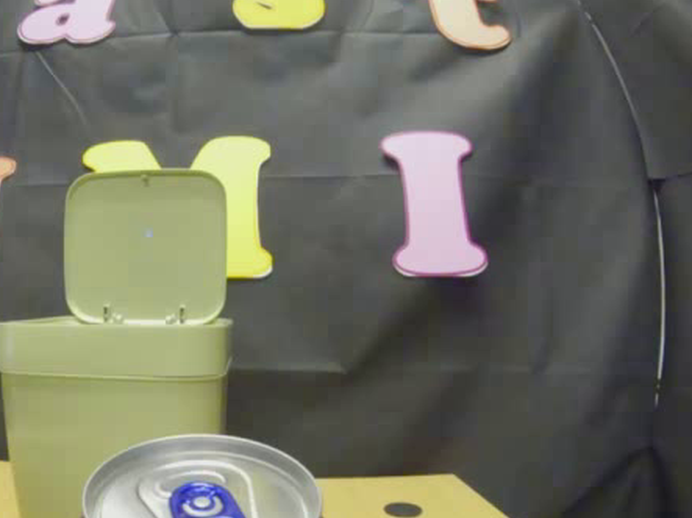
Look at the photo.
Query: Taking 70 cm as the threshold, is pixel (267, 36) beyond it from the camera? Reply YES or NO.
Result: YES
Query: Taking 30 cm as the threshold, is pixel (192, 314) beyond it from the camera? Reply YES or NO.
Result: YES
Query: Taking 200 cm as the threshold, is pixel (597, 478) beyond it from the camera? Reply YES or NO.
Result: NO
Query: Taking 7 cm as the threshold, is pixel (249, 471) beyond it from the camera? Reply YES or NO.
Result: YES
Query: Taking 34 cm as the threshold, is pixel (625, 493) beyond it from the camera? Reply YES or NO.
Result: YES
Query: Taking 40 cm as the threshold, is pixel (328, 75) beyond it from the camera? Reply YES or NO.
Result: YES
